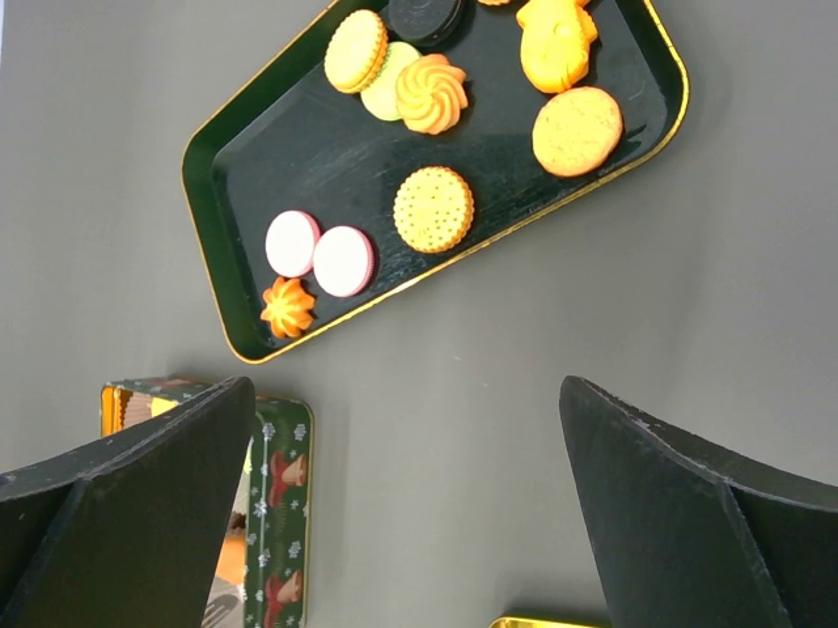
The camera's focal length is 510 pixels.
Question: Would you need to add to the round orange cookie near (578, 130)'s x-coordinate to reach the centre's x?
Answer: No.

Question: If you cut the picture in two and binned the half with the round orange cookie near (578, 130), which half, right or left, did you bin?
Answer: Right.

